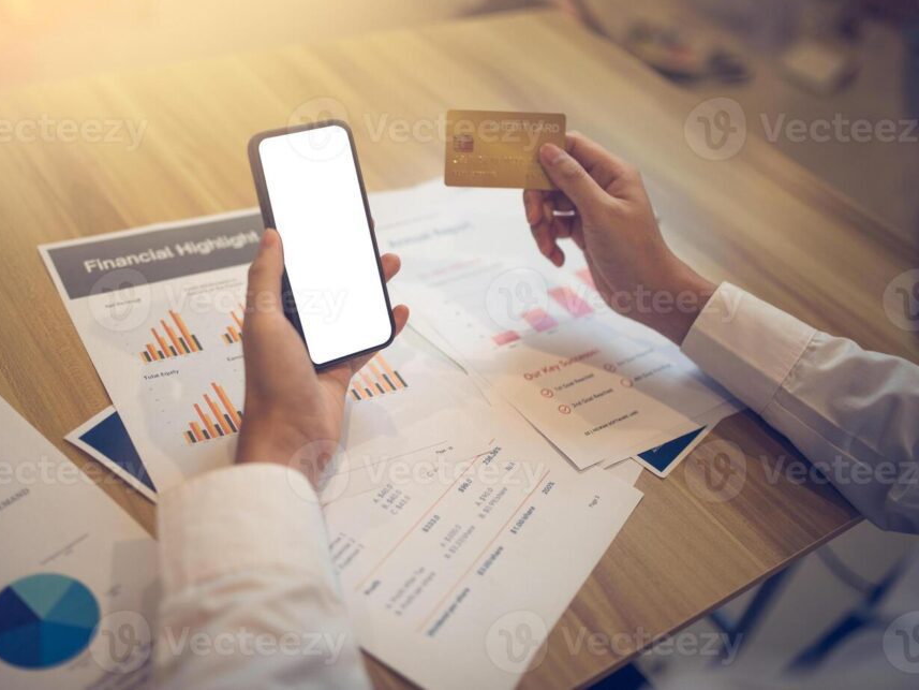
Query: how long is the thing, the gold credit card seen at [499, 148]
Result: Approx. 0.083 m
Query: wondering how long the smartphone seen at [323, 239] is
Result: Approx. 0.148 m
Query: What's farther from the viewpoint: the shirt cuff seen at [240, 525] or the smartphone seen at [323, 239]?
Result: The smartphone
